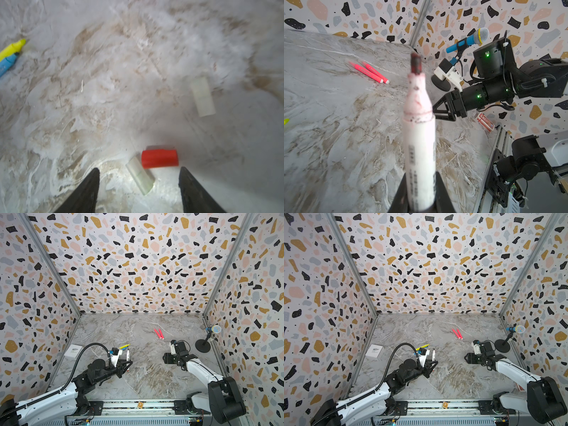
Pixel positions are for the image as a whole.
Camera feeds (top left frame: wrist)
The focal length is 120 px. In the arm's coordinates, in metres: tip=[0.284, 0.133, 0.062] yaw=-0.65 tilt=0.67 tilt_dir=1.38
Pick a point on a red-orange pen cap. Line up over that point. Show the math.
Red-orange pen cap: pixel (160, 158)
Going straight down, the gripper lands at: (151, 160)
Error right in the image ≈ 0.010 m
Error up in the image ≈ 0.002 m
Image right, in the arm's axes = (cos(yaw), sin(yaw)) = (cos(-0.65), sin(-0.65)) = (0.796, -0.605)
Image up, in the arm's axes = (-sin(yaw), cos(yaw)) = (0.605, 0.796)
Move = error right × image right + error up × image up = 0.010 × (0.796, -0.605) + 0.002 × (0.605, 0.796) = (0.009, -0.004) m
Target = tip + move = (0.284, 0.133) + (0.009, -0.004) = (0.293, 0.129) m
Distance to move = √(0.009² + (-0.004)²) = 0.010 m
Lined up before the move (within 0.02 m)? 0.010 < 0.02, so yes
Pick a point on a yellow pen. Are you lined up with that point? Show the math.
Yellow pen: pixel (5, 54)
Going straight down, the gripper lands at: (151, 160)
Error right in the image ≈ -0.289 m
Error up in the image ≈ 0.159 m
Image right, in the arm's axes = (cos(yaw), sin(yaw)) = (cos(-0.65), sin(-0.65)) = (0.796, -0.605)
Image up, in the arm's axes = (-sin(yaw), cos(yaw)) = (0.605, 0.796)
Move = error right × image right + error up × image up = -0.289 × (0.796, -0.605) + 0.159 × (0.605, 0.796) = (-0.134, 0.301) m
Target = tip + move = (0.284, 0.133) + (-0.134, 0.301) = (0.150, 0.434) m
Distance to move = √((-0.134)² + 0.301²) = 0.329 m
Lined up (within 0.02 m)? 0.329 ≥ 0.02, so no
